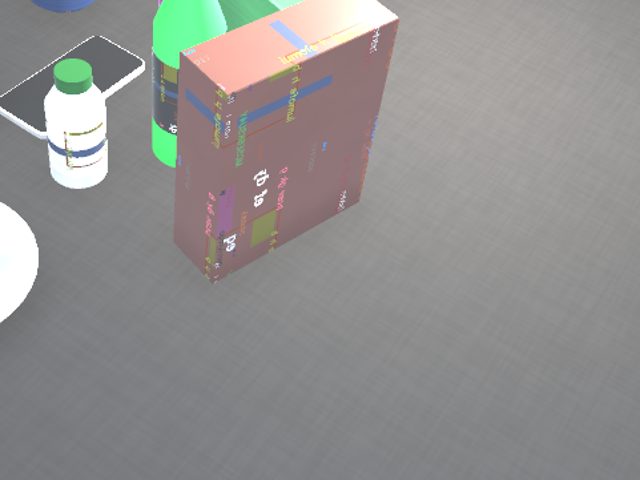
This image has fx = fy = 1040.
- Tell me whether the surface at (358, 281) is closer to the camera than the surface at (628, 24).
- Yes.
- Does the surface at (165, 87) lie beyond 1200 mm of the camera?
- No.
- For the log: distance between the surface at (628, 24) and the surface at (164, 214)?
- About 594 mm.
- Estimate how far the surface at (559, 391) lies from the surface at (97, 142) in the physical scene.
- About 428 mm.
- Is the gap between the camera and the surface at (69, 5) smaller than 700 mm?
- No.
